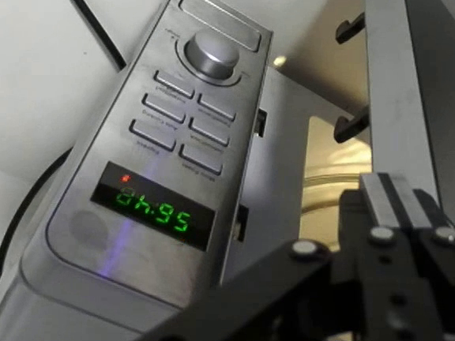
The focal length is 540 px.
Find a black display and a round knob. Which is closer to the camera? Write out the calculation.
Black display: at (138, 198), depth ≈ 24.0 cm
Round knob: at (212, 54), depth ≈ 31.6 cm
Compare the depths: 24.0 < 31.6
Answer: black display
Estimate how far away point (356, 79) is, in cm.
43.2
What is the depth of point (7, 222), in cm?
52.0
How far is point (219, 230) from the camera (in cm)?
25.2
